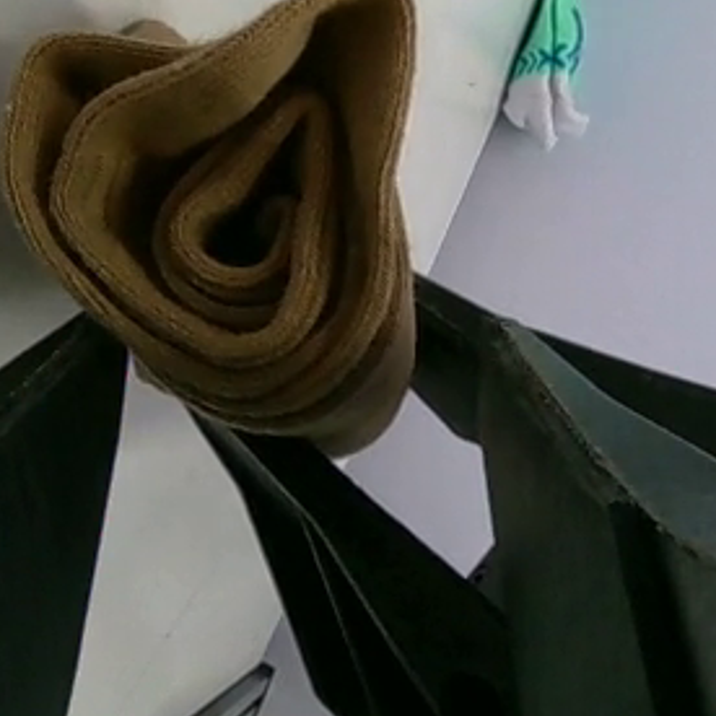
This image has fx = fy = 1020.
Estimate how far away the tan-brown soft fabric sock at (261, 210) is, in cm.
12.9
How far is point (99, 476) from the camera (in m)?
0.134
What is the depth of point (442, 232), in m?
0.612
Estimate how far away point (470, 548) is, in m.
0.619
